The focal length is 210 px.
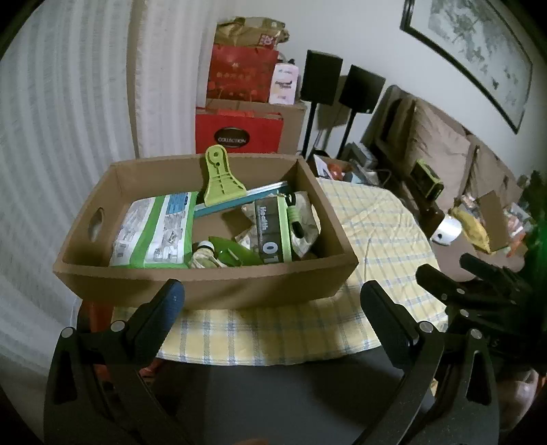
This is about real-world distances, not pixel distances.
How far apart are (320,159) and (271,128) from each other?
31.0cm

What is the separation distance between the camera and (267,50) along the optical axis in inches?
21.38

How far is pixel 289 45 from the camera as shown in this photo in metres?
0.777

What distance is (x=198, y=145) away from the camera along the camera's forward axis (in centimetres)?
65.9

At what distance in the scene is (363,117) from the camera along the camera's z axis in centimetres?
106.6

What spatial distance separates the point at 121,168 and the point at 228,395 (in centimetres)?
38.8

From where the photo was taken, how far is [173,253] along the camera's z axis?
24.0 cm

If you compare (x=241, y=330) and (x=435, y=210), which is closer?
(x=241, y=330)

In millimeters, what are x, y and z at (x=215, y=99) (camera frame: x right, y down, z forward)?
(-198, -429, 640)

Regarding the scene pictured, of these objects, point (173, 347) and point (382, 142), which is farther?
point (382, 142)

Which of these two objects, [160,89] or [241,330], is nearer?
[241,330]

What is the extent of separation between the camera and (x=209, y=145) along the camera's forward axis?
26.14 inches

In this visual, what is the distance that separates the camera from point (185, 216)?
0.970ft

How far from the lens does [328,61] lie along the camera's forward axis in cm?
62.4

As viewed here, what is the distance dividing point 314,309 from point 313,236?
0.333 ft

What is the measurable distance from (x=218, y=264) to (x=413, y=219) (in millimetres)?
499

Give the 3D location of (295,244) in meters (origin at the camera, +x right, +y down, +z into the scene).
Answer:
(0.032, 0.032, 0.282)
